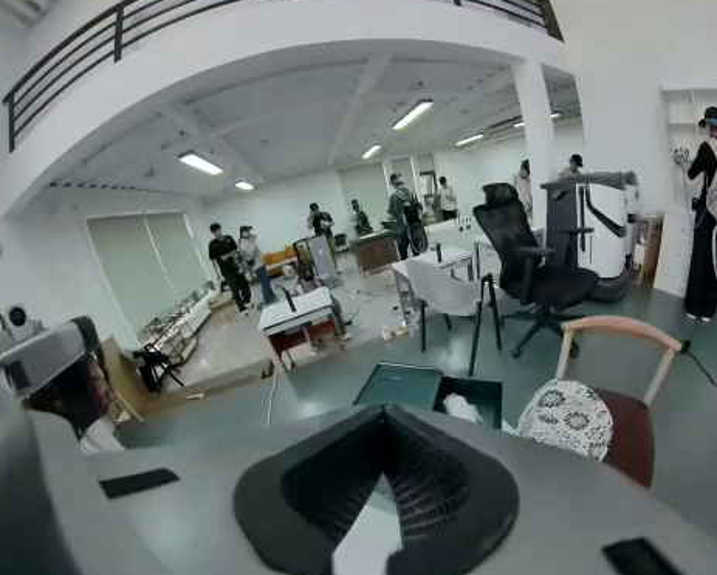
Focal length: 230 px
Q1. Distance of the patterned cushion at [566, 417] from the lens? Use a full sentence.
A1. The distance from the camera to the patterned cushion at [566, 417] is 0.511 m.

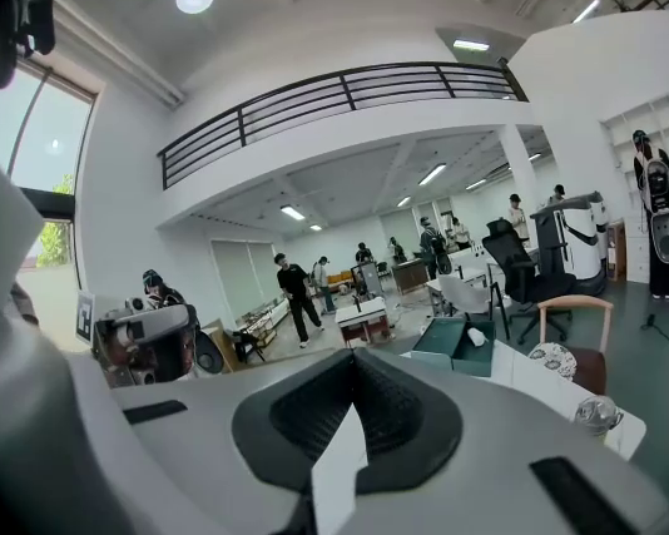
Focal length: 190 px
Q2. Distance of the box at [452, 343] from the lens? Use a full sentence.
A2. The distance from the camera to the box at [452, 343] is 0.532 m.

